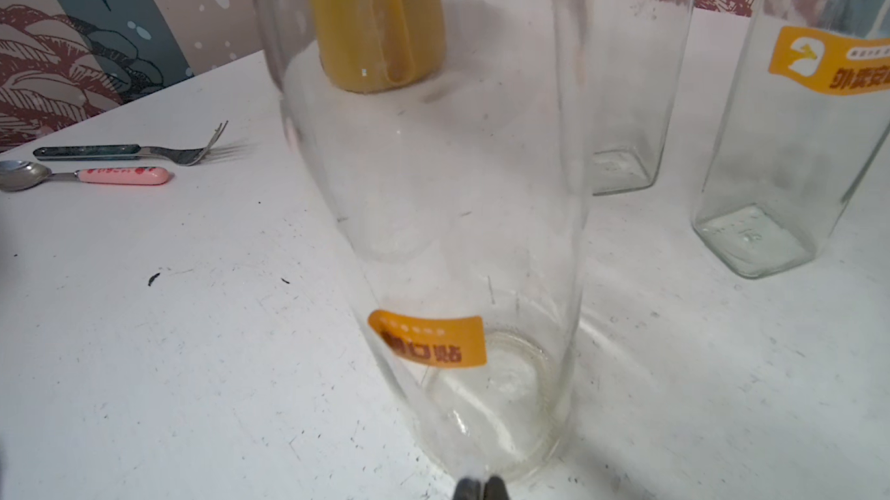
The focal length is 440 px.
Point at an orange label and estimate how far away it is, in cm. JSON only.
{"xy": [829, 62], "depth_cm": 16.6}
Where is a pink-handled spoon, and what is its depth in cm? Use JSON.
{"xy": [11, 174], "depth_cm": 38.3}
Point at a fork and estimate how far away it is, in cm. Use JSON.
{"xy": [185, 158], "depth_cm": 39.0}
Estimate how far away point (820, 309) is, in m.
0.228
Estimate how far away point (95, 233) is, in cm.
33.5
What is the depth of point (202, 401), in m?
0.227
